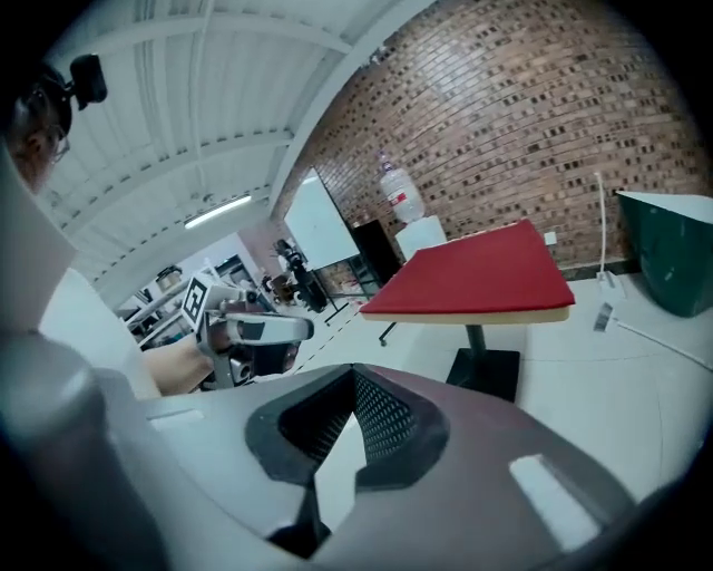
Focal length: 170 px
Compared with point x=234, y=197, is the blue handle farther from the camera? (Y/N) I'd need a view that shows the blue handle, and this one doesn't.
